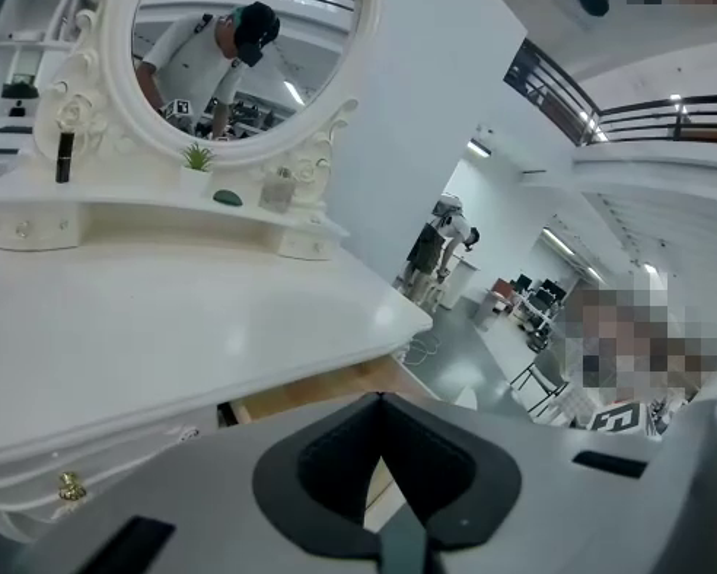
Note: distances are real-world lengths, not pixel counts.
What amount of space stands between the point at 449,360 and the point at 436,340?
1.013 ft

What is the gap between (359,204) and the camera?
0.755m

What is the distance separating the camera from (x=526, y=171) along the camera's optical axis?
2.710m

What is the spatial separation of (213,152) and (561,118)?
12.143 ft

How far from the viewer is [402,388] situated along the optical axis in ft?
1.412

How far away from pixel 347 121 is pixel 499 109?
101.60 inches

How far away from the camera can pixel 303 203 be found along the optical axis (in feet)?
1.863

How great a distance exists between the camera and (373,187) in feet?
2.416

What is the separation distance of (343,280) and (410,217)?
0.477 metres

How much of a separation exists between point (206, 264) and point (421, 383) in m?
0.460

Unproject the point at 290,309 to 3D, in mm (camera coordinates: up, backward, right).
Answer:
(-37, -354, -110)

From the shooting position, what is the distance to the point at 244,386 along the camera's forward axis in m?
0.210

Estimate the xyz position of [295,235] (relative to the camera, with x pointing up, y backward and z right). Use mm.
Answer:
(115, -483, -143)

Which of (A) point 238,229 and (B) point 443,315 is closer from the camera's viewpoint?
(A) point 238,229

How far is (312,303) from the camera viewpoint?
1.296ft

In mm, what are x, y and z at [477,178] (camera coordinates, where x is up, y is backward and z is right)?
(1745, -2961, 1854)

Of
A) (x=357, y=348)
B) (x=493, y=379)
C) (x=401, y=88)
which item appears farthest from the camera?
(x=493, y=379)

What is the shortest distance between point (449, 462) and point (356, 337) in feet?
0.988

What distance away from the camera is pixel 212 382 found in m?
0.194

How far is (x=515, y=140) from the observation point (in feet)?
6.818

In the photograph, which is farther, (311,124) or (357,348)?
(311,124)

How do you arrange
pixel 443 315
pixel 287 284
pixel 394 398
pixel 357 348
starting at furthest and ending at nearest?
pixel 443 315 → pixel 287 284 → pixel 357 348 → pixel 394 398
